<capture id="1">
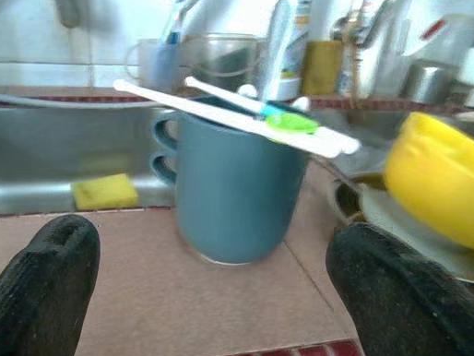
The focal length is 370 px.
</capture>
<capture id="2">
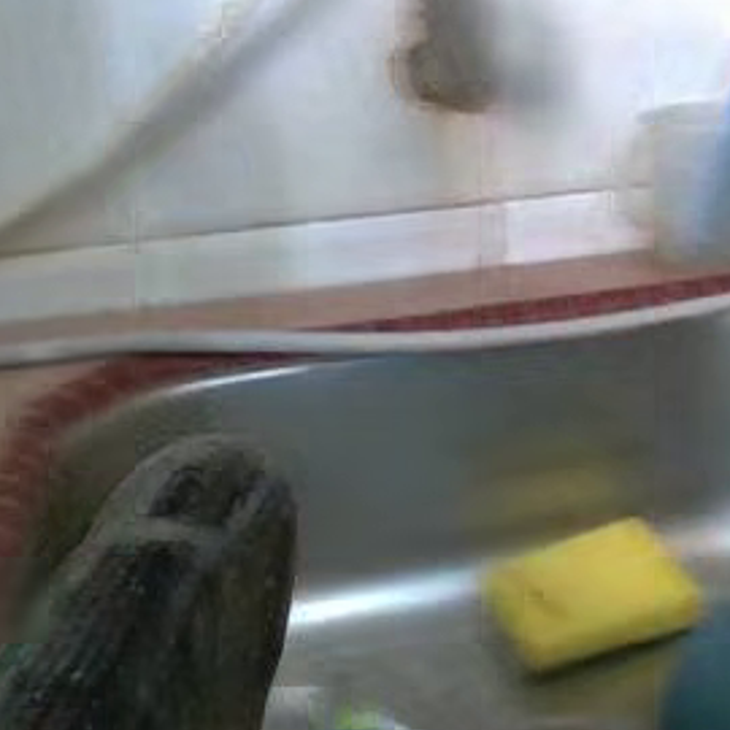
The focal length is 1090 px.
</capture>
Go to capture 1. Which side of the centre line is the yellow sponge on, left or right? left
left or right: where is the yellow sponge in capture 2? right
